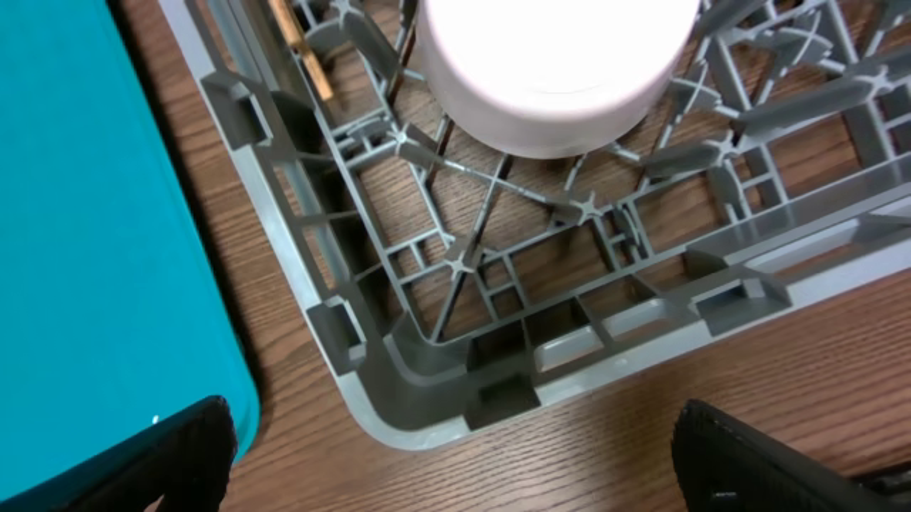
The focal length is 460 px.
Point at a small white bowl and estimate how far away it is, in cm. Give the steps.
Pixel: (548, 70)
Endpoints: (427, 79), (668, 79)
Apparent size = 668 - 427 = 241 px
Real size ~ 9.5 cm
Depth = focal length * real size / apparent size = 460 * 9.5 / 241 = 18.1 cm
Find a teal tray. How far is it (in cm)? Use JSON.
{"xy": [121, 347], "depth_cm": 29.8}
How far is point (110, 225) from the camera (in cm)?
28.8
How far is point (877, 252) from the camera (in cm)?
15.4
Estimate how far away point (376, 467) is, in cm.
29.3
